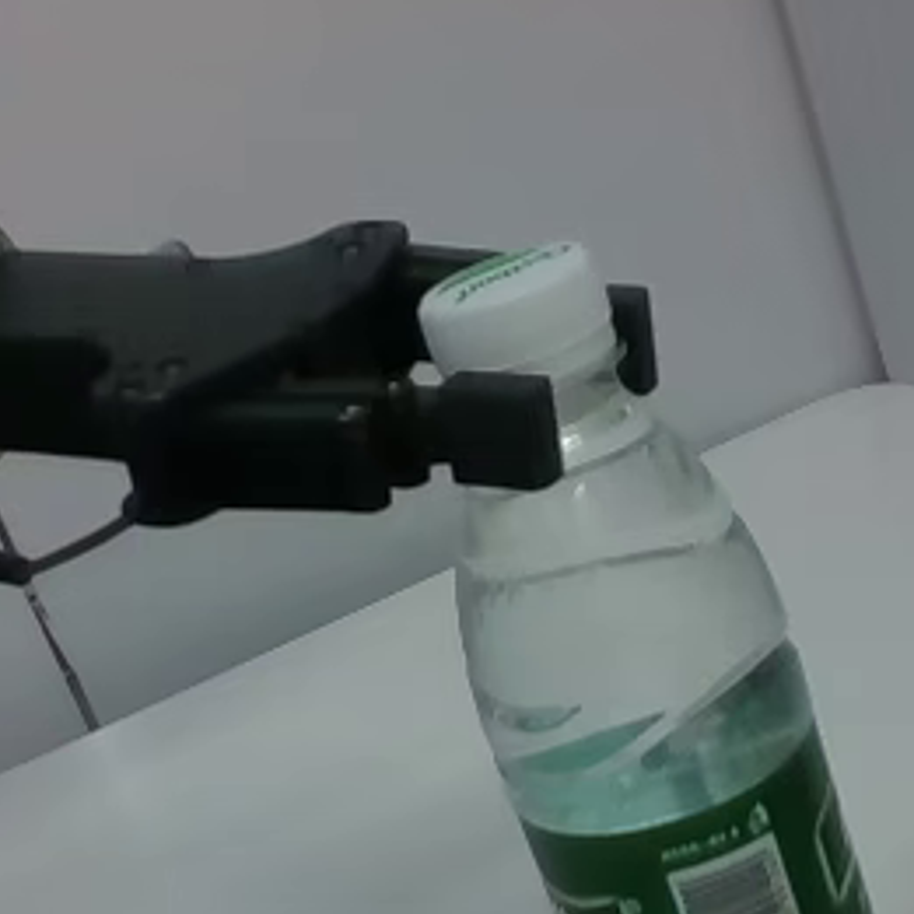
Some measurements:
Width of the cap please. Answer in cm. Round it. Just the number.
3
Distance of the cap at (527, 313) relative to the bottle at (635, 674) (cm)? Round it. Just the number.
7
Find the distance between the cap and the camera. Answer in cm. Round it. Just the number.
35
